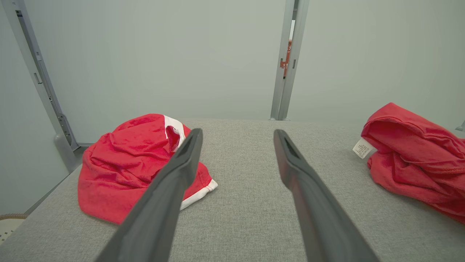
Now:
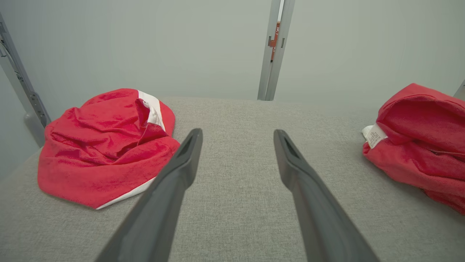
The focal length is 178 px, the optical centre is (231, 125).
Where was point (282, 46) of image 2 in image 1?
[293, 67]
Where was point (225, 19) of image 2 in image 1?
[239, 44]
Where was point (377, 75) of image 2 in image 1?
[391, 91]
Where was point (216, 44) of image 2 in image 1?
[230, 67]
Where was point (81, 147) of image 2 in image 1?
[117, 171]
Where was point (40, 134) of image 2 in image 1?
[67, 154]
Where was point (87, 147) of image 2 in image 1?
[122, 170]
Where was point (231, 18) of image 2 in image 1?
[245, 43]
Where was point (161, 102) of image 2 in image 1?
[184, 126]
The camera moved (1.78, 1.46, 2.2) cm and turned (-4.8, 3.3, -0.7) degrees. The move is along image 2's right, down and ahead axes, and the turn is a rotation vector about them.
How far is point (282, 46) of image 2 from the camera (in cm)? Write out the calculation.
In image 1: (293, 67)
Lens distortion: small
Corrected for the turn = (293, 67) rotated by (4.8, -3.3, 0.7) degrees = (284, 52)
Parallax in y = 52 − 46 = 6 px, too small to triangulate
Depth ≈ 68.5 cm
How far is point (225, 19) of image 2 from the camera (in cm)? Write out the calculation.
In image 1: (239, 44)
Lens distortion: small
Corrected for the turn = (239, 44) rotated by (4.8, -3.3, 0.7) degrees = (230, 25)
Parallax in y = 25 − 19 = 6 px, too small to triangulate
Depth ≈ 62.6 cm
